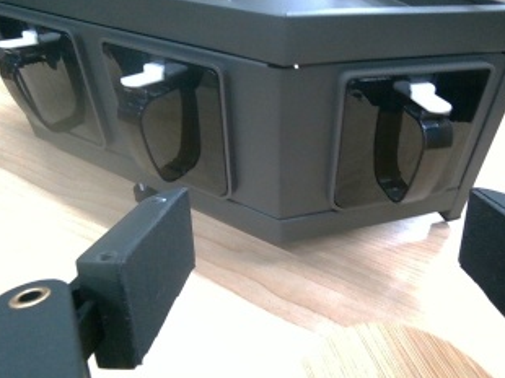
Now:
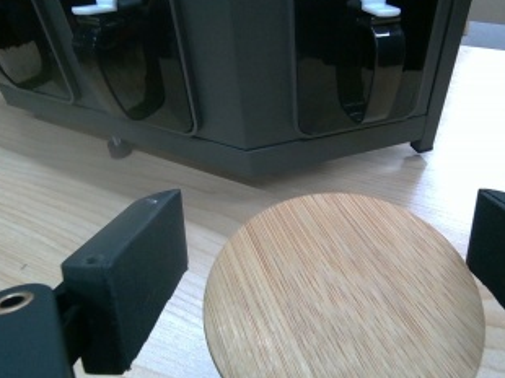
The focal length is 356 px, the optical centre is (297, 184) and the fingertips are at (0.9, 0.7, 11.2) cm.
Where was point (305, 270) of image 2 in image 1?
out of view
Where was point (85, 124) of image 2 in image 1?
[113, 166]
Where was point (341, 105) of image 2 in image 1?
[377, 180]
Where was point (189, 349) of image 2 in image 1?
out of view
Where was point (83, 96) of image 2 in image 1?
[115, 142]
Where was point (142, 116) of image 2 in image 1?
[176, 176]
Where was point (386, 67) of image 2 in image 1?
[432, 157]
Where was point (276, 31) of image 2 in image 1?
[322, 113]
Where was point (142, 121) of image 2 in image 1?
[175, 181]
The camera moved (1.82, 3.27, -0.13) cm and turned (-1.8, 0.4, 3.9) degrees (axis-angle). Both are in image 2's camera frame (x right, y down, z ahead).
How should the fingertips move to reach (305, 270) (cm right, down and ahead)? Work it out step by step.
In image 1: out of view, so can't triangulate
Depth by eye ≈ 8.7 cm
Right of the camera = (x - centre x) * depth / focal length = (305 - 297) * 8.7 / 356 = 0.2 cm
Down from the camera = (y - centre y) * depth / focal length = (270 - 184) * 8.7 / 356 = 2.1 cm
From the fingertips = (right, down, depth) - fingertips = (0.2, 2.1, 8.7) - (0.9, 0.7, 11.2) = (-0.7, 1.4, -2.5) cm
If I closed now, would that point be between the fingertips? maybe
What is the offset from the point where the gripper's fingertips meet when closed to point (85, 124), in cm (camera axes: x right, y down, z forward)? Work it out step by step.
In image 1: (113, 166)
Lens distortion: small
Without the rotation = (113, 166) rotated by (1.8, -0.4, -3.9) degrees = (108, 167)
Shift in y = 167 - 124 = 43 px
Pixels from centre = 167 - 184 = -17 px
Depth = (focal length * move down - pixels from centre * move ahead) / shift = (356 * 3.27 - (-17) * (-0.13)) / 43 = (1164.12 - 2.21) / 43 = 1161.91 / 43 = 27.0 cm
Right of the camera = (x - centre x) * depth / focal length = (85 - 297) * 27.0 / 356 = -16.1 cm
Down from the camera = (y - centre y) * depth / focal length = (124 - 184) * 27.0 / 356 = -4.6 cm
From the fingertips = (right, down, depth) - fingertips = (-16.1, -4.6, 27.0) - (0.9, 0.7, 11.2) = (-17.0, -5.3, 15.8) cm
If I closed now, would that point be between the fingertips? no
